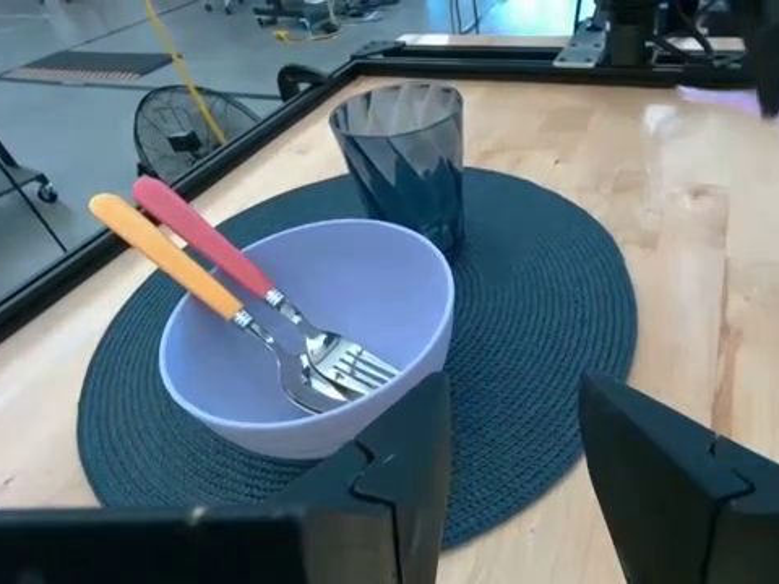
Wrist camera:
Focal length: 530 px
Need depth of the red handle at (156,197) from the camera. Answer in centimetres. Just the number.
28.5
In a straight line, how far is the cup at (401,201) from the fingertips? Answer in centimetres. Just the number.
25.7
From the tips of the fingers, how far is it to the bowl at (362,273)? Answer in centimetres. Just the number.
22.0
Advance the TCP 9 cm along its approach direction: would it remain short of the utensil at (307,388)? (yes/no)
yes
My hand camera: how far up or down to the red handle at (156,197) from my aim? Answer in centimetres. Just the number. Count up as positive.
+1.0
Left or right: which way must the jaws travel to line up with the red handle at (156,197)?
left
Robot, how far up or down in your own frame do you need to shift to line up with the orange handle at (124,219)? Answer in centimetres. Just the number. Use signs: + is up.
+0.2
Is the gripper to the left of the orange handle at (124,219) in the image? (yes/no)
no
